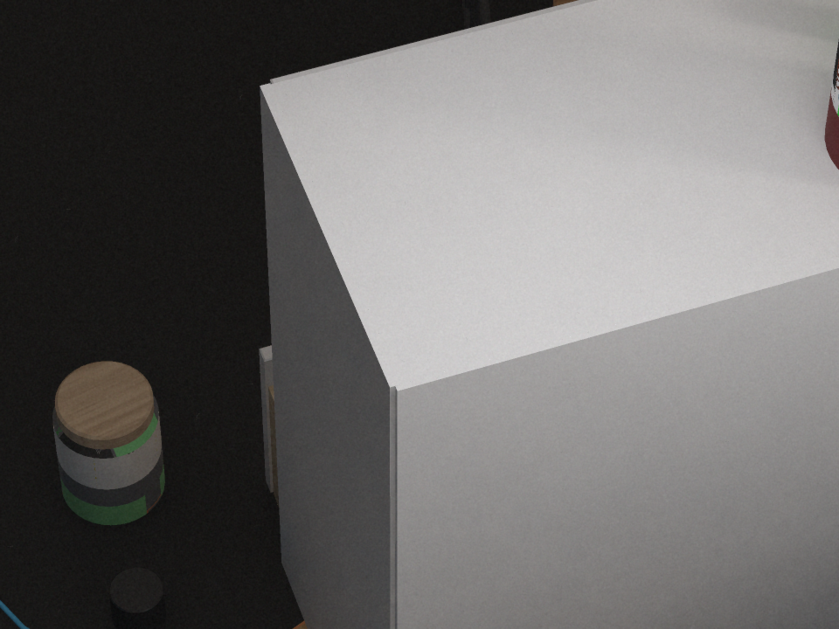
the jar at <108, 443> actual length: 0.12 m.
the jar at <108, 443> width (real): 0.07 m.
